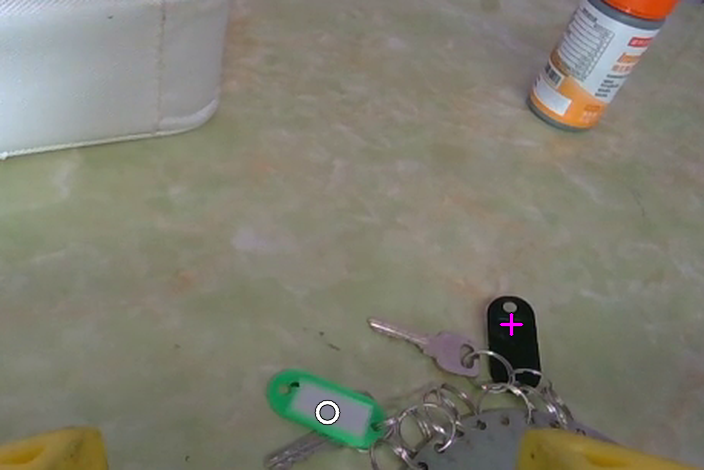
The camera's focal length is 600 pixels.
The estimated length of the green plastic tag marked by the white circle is 4.9 cm.
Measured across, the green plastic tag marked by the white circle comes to 2.2 cm.
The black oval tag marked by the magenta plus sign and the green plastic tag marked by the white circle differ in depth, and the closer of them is the green plastic tag.
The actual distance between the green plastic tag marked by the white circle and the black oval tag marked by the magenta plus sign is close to 10.5 cm.
